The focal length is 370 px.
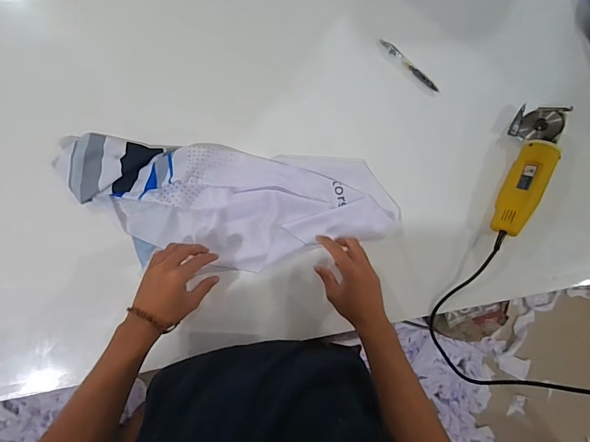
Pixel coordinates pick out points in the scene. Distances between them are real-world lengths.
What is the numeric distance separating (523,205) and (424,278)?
0.205 m

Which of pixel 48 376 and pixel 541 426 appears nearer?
pixel 48 376

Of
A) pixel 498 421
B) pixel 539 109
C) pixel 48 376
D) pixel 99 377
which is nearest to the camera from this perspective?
pixel 99 377

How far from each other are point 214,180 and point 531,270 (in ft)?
1.906

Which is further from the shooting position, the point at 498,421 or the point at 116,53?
the point at 498,421

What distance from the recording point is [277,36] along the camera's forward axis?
71.9 centimetres

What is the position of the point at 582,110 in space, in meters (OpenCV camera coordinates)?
(0.551, -0.213, 0.712)

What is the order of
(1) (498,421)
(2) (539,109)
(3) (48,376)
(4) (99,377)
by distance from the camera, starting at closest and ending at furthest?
(4) (99,377)
(3) (48,376)
(2) (539,109)
(1) (498,421)

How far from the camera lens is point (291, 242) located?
2.064 ft

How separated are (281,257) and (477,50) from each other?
0.545 metres

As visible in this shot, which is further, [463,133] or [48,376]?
[463,133]

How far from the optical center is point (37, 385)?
0.586 m

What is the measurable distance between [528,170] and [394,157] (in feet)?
0.738

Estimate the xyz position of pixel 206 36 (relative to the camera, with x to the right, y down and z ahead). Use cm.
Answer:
(-16.9, -35.4, 70.9)

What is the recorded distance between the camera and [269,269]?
625 millimetres

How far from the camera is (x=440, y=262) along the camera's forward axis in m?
0.659

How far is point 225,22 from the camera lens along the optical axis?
711 millimetres

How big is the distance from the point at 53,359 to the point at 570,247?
2.994 feet

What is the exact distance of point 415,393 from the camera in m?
0.490

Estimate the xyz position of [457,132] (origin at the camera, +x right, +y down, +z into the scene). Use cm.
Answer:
(29.6, -16.2, 67.7)

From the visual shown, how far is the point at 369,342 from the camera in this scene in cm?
52.9

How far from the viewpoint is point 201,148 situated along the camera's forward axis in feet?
2.010

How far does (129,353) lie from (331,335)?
314 mm
